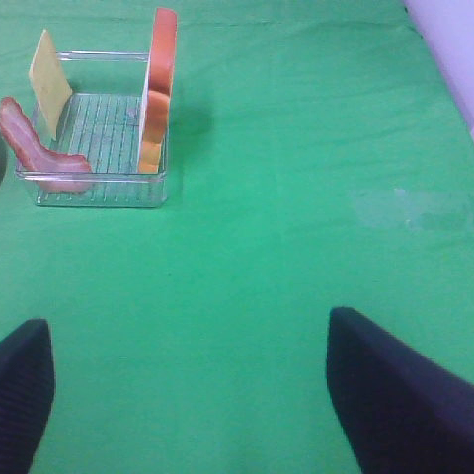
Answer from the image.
you're the gripper. is the bacon strip at (37, 157) less than 500 mm from your fingertips? yes
